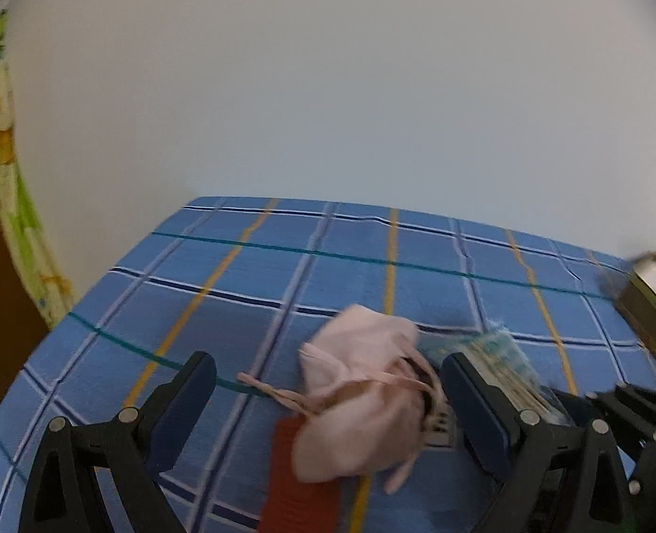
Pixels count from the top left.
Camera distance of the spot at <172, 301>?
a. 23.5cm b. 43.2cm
a. 23.5cm
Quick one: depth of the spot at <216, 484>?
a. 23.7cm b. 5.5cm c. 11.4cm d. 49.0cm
c. 11.4cm
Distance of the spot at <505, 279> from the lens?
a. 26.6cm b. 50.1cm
a. 26.6cm
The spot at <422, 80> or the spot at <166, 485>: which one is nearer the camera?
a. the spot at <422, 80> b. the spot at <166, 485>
b. the spot at <166, 485>
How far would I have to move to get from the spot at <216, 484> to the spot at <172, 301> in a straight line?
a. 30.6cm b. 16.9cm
b. 16.9cm
